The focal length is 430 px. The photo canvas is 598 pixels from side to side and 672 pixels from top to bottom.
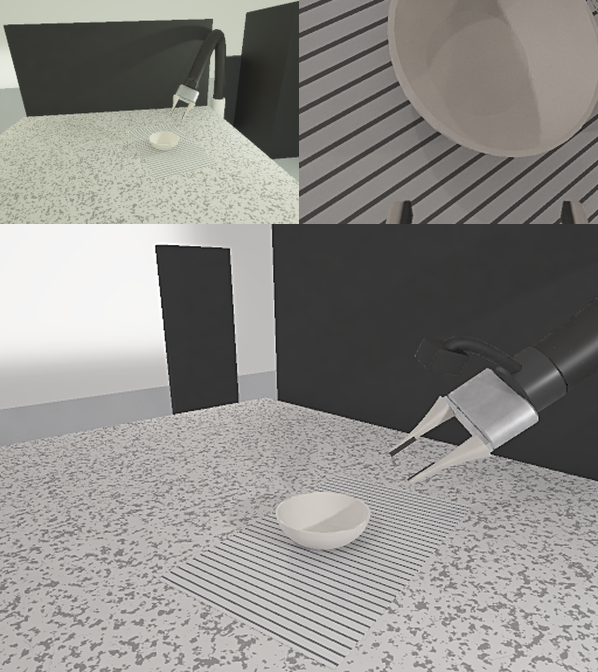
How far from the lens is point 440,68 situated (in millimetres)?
238

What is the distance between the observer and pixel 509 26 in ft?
0.847

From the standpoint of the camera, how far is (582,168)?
25.7cm

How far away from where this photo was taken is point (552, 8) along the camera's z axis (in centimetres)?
24.9

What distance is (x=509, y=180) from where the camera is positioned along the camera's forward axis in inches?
9.47

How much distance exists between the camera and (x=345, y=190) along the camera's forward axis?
8.37 inches

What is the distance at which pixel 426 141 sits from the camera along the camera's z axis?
0.231 meters

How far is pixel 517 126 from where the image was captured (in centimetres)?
23.5

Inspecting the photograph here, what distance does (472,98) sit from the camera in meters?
0.240
